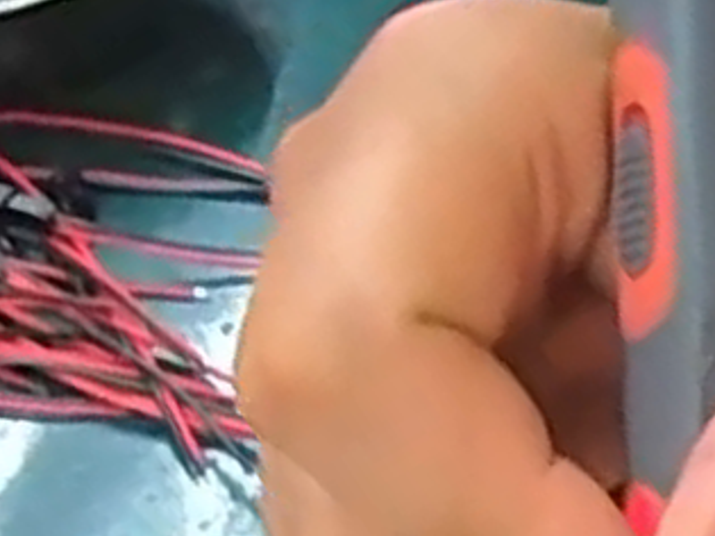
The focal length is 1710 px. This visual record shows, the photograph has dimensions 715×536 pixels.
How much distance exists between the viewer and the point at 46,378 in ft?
1.14

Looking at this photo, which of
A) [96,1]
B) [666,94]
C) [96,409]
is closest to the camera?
[666,94]

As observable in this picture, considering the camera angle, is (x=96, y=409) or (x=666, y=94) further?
(x=96, y=409)

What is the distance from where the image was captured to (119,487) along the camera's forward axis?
32.4 centimetres

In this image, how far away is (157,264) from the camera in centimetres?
37.8

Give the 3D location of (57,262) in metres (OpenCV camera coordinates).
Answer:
(-0.065, -0.001, 0.371)

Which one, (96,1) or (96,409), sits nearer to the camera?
(96,409)

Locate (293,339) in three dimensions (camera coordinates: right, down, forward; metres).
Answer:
(-0.006, 0.006, 0.153)

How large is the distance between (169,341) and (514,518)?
0.677 ft

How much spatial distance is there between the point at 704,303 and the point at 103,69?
0.28 metres

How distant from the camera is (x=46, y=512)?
32.0 centimetres

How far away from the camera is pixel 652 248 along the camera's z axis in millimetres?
167

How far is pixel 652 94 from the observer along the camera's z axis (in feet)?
0.55

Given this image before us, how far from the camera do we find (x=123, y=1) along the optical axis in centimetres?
41.2

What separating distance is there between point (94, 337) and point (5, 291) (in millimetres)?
23

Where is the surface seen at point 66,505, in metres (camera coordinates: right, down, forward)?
(-0.054, 0.044, 0.321)

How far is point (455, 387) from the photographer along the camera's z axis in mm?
153

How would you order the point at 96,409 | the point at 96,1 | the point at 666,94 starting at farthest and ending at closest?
the point at 96,1 → the point at 96,409 → the point at 666,94

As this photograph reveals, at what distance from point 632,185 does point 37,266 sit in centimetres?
22.1

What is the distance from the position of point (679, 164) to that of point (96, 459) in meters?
0.19

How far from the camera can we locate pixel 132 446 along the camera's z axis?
1.086 ft

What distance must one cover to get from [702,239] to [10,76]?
28.0 cm
